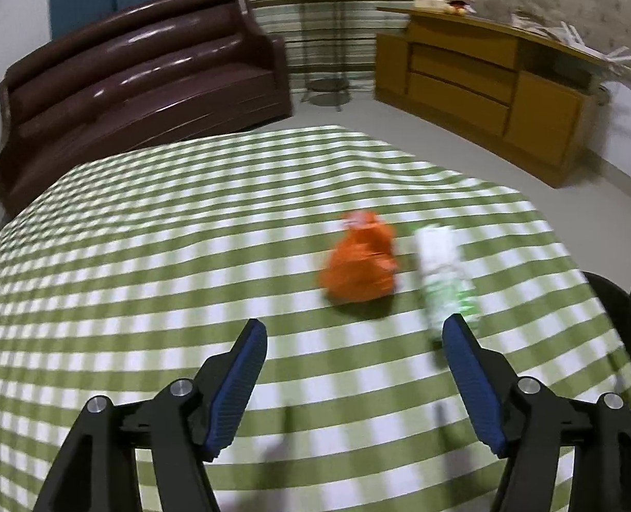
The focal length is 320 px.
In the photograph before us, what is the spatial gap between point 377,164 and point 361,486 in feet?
0.950

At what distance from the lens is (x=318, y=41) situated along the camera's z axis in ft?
5.663

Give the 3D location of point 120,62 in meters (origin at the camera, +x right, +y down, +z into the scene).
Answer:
(-1.251, -1.149, 1.405)

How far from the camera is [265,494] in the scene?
11.6cm

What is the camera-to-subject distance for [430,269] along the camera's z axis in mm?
168

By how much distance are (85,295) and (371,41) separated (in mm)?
2207

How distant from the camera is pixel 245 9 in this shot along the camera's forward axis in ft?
5.226

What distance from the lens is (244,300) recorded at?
7.69 inches

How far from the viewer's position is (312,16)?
1608mm

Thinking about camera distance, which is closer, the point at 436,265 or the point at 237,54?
the point at 436,265

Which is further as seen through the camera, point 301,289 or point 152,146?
point 152,146

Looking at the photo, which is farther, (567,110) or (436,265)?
(567,110)

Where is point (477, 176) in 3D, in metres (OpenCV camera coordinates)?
(0.713, -0.355, 1.244)

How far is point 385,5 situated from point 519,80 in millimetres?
1147

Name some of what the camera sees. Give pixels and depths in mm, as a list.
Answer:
- crumpled orange wrapper (362, 266): 164 mm
- green checked tablecloth (143, 259): 232 mm
- wooden cabinet (494, 78): 1129 mm
- brown sofa (143, 68): 1478 mm
- plant stand (328, 85): 1865 mm
- green-and-white packet (445, 282): 163 mm

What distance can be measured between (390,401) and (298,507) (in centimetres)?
7.1

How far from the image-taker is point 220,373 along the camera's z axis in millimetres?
86

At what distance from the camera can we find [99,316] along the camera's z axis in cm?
19.5
